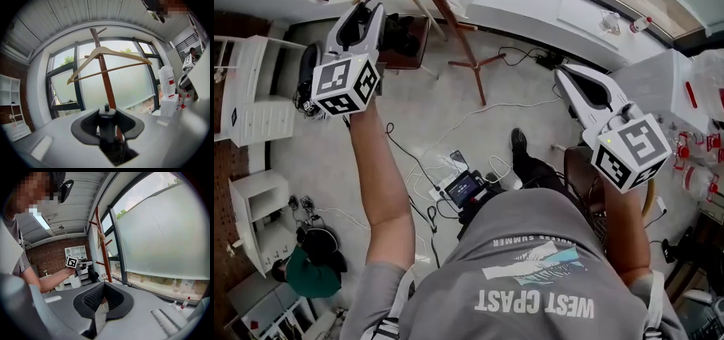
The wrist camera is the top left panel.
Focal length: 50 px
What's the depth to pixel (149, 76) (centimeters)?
104.3 cm
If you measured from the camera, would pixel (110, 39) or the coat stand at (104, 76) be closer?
the coat stand at (104, 76)
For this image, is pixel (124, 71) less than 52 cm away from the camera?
no
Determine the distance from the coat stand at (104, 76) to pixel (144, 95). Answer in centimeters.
123.2 cm
